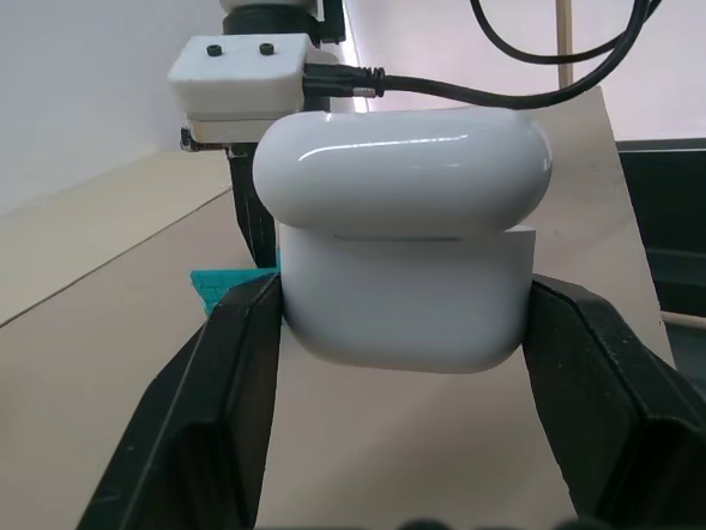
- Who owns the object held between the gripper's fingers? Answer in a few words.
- Can't tell from the photo.
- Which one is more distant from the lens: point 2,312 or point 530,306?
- point 2,312
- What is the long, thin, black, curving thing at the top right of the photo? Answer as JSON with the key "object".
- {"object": "cable"}
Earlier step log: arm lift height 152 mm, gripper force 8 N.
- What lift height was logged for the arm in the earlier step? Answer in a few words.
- 152 mm
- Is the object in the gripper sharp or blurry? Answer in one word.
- Sharp
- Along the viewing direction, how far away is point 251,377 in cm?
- 7.0 centimeters
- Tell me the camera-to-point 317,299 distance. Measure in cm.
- 9.0 centimeters
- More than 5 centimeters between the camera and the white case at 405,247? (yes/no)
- yes
